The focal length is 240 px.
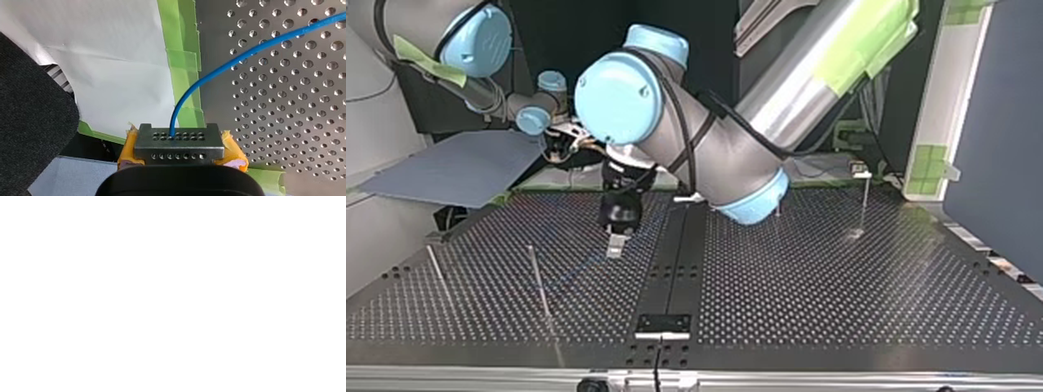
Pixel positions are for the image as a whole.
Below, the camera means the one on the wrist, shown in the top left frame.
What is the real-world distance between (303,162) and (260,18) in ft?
0.682

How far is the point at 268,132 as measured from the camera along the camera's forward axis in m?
0.314

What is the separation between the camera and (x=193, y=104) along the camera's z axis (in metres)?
0.337

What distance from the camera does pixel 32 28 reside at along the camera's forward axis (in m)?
0.419

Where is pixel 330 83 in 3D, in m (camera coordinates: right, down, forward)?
(0.151, -0.021, 0.237)

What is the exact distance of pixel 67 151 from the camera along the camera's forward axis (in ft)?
2.635

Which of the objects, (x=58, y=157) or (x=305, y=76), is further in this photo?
(x=58, y=157)

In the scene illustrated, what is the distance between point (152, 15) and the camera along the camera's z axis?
0.272 meters

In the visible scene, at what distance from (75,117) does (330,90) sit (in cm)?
45.0

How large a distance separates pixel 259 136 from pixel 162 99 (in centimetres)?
14.5

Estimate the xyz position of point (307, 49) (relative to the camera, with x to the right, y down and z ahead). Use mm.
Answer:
(121, -50, 224)

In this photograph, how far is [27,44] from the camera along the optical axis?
45.2 centimetres

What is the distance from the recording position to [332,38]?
0.209m

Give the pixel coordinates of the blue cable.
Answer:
(228, 66)

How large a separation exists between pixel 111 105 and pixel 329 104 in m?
0.337

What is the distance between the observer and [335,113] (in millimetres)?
255

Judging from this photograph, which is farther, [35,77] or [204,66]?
[35,77]

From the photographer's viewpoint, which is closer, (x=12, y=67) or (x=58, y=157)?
(x=12, y=67)
